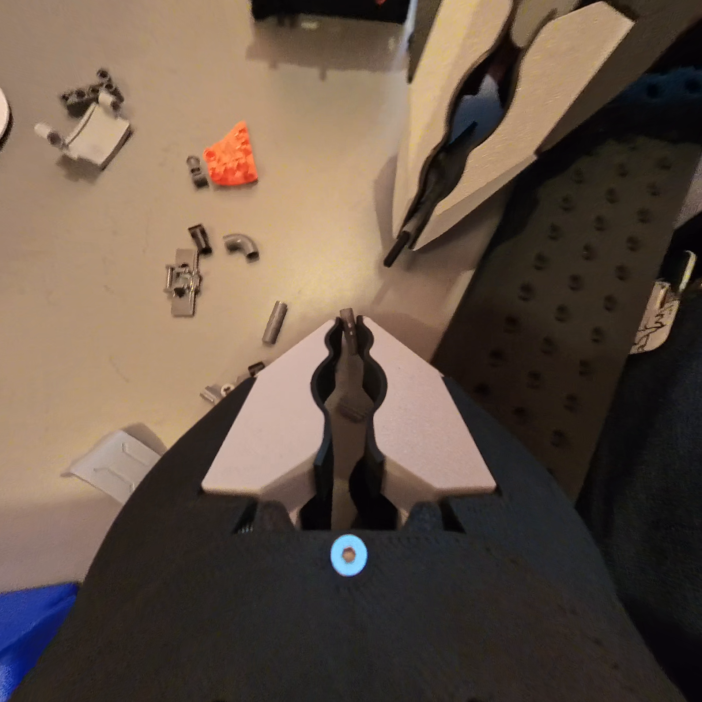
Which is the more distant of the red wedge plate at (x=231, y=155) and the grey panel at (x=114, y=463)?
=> red wedge plate
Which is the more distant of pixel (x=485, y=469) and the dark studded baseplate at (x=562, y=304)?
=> dark studded baseplate at (x=562, y=304)
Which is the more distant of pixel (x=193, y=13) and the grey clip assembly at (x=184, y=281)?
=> pixel (x=193, y=13)
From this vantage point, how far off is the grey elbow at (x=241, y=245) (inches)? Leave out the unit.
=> 6.6
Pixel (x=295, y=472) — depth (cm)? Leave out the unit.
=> 6.7
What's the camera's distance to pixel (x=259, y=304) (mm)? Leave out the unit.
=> 170
